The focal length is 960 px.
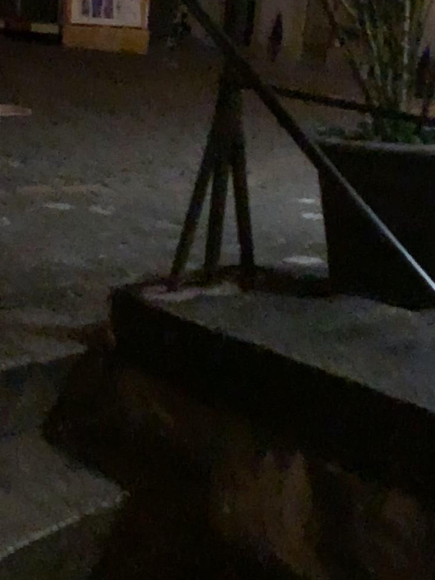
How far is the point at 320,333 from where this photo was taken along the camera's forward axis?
190 cm

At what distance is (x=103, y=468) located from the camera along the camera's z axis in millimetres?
1895

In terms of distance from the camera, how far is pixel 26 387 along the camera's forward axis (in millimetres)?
1922

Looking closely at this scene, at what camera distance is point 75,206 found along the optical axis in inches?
133

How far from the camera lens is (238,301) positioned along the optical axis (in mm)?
2054

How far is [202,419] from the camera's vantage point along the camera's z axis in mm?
1959

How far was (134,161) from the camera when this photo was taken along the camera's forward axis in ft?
14.1

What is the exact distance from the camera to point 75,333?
2084 mm

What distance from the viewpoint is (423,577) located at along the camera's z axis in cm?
159
